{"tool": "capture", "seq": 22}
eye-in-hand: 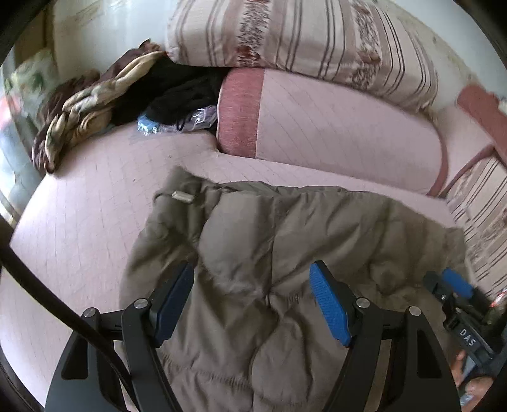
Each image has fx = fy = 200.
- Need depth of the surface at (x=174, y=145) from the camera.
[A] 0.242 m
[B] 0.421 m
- B
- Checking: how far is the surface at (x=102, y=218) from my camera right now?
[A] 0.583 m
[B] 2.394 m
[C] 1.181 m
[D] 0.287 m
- D
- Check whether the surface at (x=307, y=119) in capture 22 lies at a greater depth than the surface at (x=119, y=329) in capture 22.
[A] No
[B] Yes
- B
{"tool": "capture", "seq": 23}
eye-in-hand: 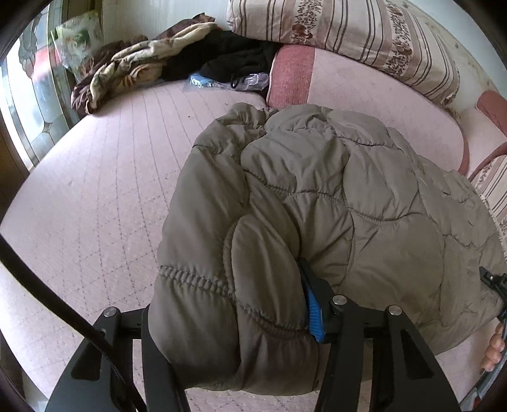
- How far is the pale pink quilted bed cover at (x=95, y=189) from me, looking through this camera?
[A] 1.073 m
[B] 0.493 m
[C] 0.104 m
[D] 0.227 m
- D
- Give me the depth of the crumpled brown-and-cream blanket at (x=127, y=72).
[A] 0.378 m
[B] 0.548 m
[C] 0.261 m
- A
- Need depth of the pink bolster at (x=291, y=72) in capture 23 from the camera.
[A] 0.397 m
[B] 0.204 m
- A
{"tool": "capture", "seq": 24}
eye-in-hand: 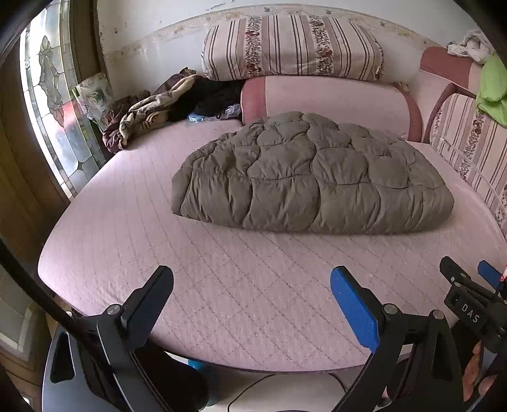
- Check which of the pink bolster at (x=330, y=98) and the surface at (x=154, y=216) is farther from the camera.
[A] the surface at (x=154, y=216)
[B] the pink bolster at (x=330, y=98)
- B
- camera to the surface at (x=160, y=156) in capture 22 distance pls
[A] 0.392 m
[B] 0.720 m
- A
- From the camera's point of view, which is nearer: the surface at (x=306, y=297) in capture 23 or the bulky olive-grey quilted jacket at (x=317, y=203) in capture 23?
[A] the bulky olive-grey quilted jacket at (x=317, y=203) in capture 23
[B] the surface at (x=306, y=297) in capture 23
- B
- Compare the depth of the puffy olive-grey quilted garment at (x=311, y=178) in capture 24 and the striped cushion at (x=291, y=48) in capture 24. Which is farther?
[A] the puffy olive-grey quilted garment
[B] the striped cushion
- B
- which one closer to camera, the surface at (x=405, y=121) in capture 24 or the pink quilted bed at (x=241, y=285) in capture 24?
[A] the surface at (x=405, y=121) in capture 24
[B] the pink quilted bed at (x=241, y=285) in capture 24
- B
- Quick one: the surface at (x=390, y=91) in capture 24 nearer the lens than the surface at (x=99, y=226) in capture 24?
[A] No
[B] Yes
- A
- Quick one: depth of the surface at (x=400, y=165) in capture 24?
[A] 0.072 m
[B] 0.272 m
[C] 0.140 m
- B
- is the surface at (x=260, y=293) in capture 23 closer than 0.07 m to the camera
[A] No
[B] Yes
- A
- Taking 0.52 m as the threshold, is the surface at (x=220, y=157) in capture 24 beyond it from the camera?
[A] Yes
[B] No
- B
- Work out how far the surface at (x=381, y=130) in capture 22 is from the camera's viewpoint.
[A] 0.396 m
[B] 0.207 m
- A
